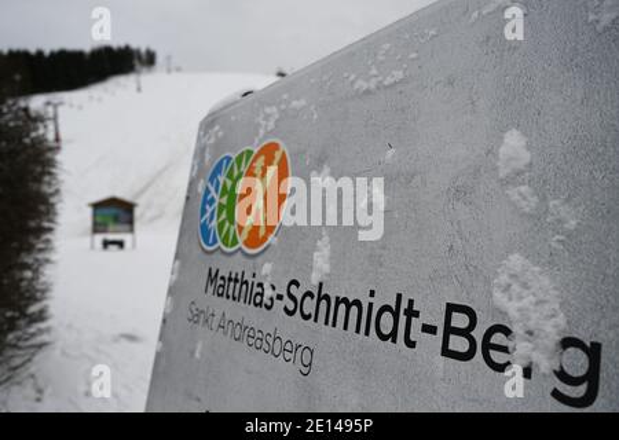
So which is further, the colorful circular logo seen at <245, 198> or the spot at pixel <396, 343>? Answer in JSON.
Answer: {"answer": "colorful circular logo seen at <245, 198>"}
How far is the orange circle logo element from me, looking through this camera, in centimetres? Answer in JSON.
Answer: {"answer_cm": 72}
what depth is the spot at pixel <552, 87> at
[centimetres] Answer in JSON.
Answer: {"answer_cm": 43}
The spot at pixel <527, 238> is how far from the camera, in centimetres? Answer in JSON.
Answer: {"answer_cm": 42}
please estimate depth for the spot at pixel <439, 206>
[centimetres] Answer in JSON.
Answer: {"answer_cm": 49}
